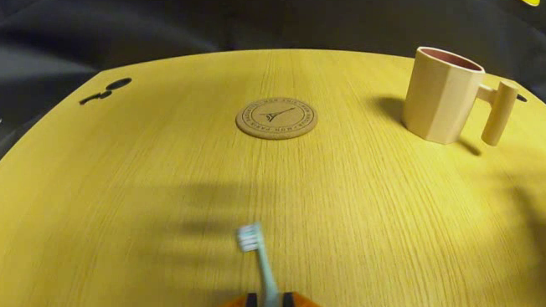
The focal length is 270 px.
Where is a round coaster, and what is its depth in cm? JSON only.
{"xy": [274, 117], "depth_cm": 28.0}
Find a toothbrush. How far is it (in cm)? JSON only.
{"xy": [251, 238], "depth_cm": 17.4}
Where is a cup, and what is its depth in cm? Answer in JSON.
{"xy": [449, 78], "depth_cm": 18.9}
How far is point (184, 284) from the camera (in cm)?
15.2
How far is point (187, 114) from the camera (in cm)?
30.1
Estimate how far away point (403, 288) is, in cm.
14.4
